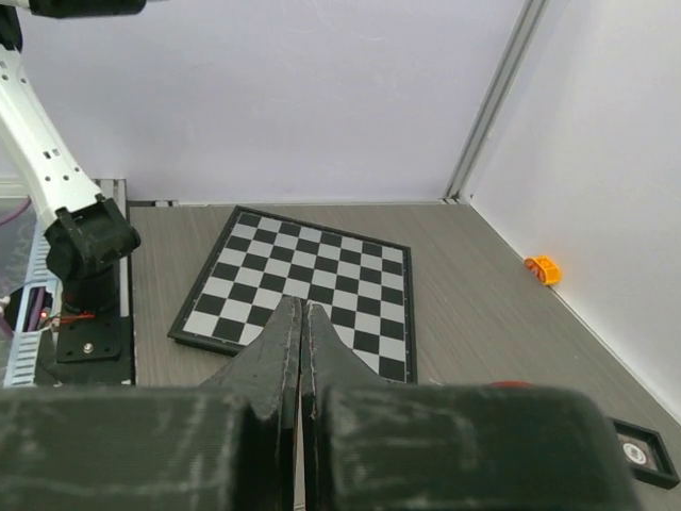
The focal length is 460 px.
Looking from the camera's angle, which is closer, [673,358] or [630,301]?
[673,358]

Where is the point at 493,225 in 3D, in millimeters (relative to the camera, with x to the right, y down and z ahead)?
(328, -65, 1015)

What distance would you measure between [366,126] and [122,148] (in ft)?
1.511

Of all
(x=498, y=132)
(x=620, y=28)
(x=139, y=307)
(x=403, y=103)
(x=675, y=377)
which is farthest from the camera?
(x=498, y=132)

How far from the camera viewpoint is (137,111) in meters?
0.752

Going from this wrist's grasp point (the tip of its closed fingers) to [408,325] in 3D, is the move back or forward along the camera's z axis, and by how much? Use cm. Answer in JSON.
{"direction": "forward", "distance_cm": 51.4}

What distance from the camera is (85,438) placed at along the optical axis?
31 millimetres

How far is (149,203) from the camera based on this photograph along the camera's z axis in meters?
0.843

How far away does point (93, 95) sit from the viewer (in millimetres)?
711

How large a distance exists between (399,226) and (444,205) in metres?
0.164

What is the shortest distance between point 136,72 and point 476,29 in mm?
612

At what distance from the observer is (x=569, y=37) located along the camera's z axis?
82.6 centimetres

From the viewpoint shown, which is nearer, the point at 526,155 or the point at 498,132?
the point at 526,155

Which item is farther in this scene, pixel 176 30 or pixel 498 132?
pixel 498 132

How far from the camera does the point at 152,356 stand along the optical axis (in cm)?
54.4

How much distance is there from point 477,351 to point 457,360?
4.2 centimetres

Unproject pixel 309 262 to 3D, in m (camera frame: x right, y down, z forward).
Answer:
(-0.050, 0.011, 0.720)

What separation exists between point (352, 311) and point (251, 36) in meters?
0.473

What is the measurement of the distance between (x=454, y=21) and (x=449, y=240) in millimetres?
399

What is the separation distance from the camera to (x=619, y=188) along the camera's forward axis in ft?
2.494

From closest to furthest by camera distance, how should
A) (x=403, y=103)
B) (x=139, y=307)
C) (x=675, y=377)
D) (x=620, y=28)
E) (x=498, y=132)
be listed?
(x=139, y=307)
(x=675, y=377)
(x=620, y=28)
(x=403, y=103)
(x=498, y=132)

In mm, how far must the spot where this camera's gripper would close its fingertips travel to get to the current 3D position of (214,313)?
473

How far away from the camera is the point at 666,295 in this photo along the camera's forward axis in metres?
0.701

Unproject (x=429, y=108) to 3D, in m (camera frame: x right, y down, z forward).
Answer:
(0.179, -0.299, 0.947)

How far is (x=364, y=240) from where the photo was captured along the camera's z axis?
0.804 meters

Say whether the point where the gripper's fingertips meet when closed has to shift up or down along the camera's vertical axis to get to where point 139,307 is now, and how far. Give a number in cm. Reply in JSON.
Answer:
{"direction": "down", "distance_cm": 5.2}

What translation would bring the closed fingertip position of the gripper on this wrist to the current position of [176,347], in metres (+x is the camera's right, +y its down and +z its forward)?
(-0.193, 0.098, 0.412)
